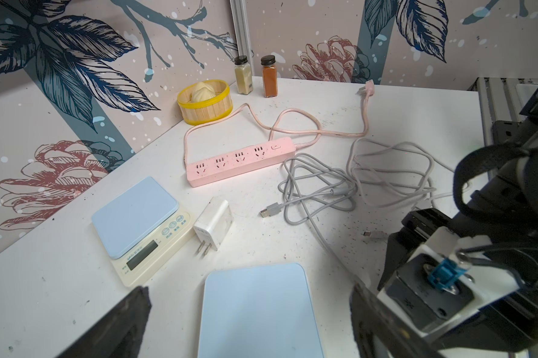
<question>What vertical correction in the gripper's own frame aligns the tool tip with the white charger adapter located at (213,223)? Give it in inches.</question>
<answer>Down by 4.0 in.</answer>
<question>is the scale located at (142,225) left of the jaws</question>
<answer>Yes.</answer>
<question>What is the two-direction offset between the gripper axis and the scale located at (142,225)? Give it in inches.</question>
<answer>Left by 6.8 in and down by 5.3 in.</answer>
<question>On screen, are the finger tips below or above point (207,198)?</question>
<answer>Below.</answer>
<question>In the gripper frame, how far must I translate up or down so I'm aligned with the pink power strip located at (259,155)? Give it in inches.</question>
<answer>Down by 2.5 in.</answer>
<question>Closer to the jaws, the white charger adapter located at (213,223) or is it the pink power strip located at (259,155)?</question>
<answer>The white charger adapter.</answer>
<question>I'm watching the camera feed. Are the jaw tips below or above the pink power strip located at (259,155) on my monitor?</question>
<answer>Below.</answer>
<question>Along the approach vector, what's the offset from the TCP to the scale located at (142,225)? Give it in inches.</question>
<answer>About 8.3 in.</answer>
